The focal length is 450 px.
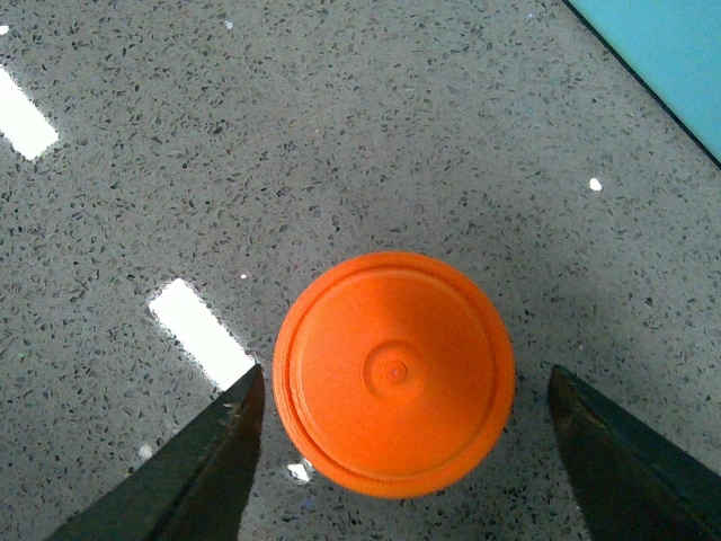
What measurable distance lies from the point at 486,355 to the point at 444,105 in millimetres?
121

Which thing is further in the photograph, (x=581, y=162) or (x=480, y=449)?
(x=581, y=162)

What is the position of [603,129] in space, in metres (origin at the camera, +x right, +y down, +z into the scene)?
(0.094, -0.057, 0.173)

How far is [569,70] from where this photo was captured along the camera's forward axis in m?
0.175

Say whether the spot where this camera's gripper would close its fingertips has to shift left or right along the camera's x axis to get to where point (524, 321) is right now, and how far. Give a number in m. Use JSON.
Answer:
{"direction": "right", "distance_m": 0.051}

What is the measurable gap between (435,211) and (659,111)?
98 mm

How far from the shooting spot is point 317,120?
17.0 centimetres

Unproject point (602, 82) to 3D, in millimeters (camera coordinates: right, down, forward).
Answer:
(95, -76, 175)

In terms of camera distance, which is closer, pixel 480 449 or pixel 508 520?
pixel 480 449

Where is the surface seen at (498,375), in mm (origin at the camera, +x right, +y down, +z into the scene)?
(25, 18, 82)

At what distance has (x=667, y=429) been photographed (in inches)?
6.24

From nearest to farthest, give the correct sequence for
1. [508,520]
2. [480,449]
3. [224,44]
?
[480,449] → [508,520] → [224,44]

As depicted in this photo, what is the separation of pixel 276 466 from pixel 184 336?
0.183 feet

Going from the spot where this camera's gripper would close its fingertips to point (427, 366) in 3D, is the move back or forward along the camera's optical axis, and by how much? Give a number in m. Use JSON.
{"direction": "back", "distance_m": 0.018}

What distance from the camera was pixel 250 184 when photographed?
0.167 metres

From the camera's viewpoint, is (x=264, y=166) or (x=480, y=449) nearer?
(x=480, y=449)

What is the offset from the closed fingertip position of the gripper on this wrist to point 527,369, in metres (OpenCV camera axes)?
(0.052, 0.011, 0.061)

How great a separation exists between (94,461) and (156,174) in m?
0.104

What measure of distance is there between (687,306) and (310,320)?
6.03 inches

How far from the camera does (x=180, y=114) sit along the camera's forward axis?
0.557ft

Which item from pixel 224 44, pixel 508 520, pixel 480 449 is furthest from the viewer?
pixel 224 44

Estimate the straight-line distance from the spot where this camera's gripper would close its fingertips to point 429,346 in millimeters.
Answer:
21

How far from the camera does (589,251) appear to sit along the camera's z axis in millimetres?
166

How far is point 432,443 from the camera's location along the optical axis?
0.264ft

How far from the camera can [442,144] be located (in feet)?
0.560

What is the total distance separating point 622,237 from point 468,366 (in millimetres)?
120

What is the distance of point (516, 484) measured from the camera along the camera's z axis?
6.11 inches
